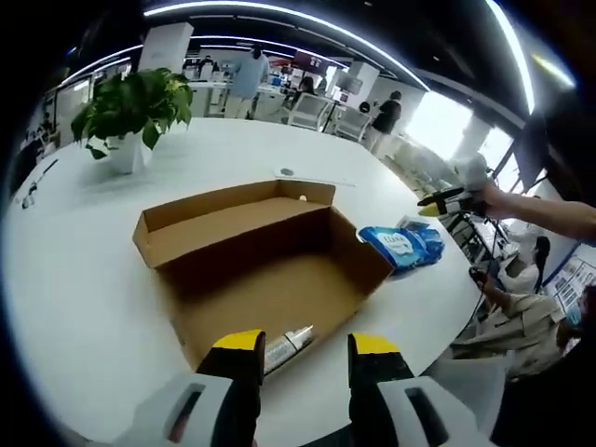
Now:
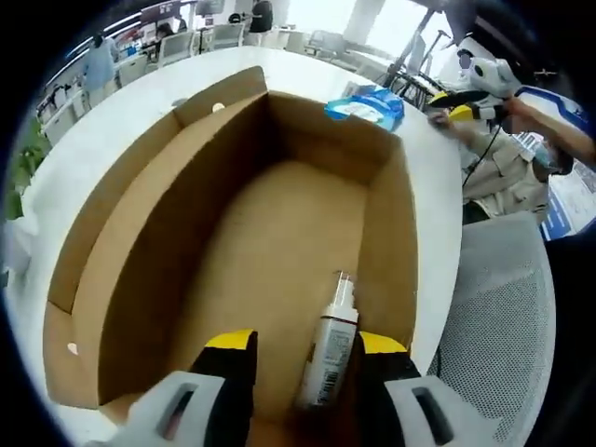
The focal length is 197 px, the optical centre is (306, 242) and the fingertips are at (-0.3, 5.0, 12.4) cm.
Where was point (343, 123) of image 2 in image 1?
[363, 246]
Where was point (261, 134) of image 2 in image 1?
[317, 230]
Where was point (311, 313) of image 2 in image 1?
[280, 335]
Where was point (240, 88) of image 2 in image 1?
[319, 195]
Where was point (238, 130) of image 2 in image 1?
[303, 222]
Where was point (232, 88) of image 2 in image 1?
[315, 192]
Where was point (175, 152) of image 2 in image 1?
[265, 209]
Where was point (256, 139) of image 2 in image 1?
[312, 231]
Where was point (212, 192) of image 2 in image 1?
[272, 245]
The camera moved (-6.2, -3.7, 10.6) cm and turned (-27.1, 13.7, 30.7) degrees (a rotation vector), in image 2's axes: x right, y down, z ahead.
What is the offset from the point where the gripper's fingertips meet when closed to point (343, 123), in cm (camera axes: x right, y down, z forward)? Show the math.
Same point in image 1: (363, 246)
Lens distortion: noticeable, but triangulation still works here
Without the rotation = (363, 246) rotated by (27.1, -13.7, -30.7) degrees = (287, 131)
Shift in x = 287 - 343 = -56 px
Pixels from centre = 287 - 306 = -19 px
Depth = (focal length * move right - pixels from centre * move ahead) / shift = (197 * (-6.2) - (-19) * 10.6) / (-56) = (-1221.4 - (-201.4)) / (-56) = -1020 / (-56) = 18.2 cm
Right of the camera ~ 3.9 cm
Down from the camera ~ -12.9 cm
From the fingertips = (right, down, depth) - fingertips = (3.9, -12.9, 18.2) - (-0.3, 5.0, 12.4) = (4.2, -17.9, 5.8) cm
If I closed now, would that point be between the fingertips? no
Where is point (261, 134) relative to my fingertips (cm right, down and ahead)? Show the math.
Same point in image 1: (317, 230)
Lens distortion: too large to triangulate
Depth ~ 18.8 cm
Right of the camera ~ -5.0 cm
Down from the camera ~ -11.9 cm
From the fingertips = (right, down, depth) - fingertips = (-5.0, -11.9, 18.8) - (-0.3, 5.0, 12.4) = (-4.7, -16.9, 6.4) cm
If I closed now, would that point be between the fingertips? no
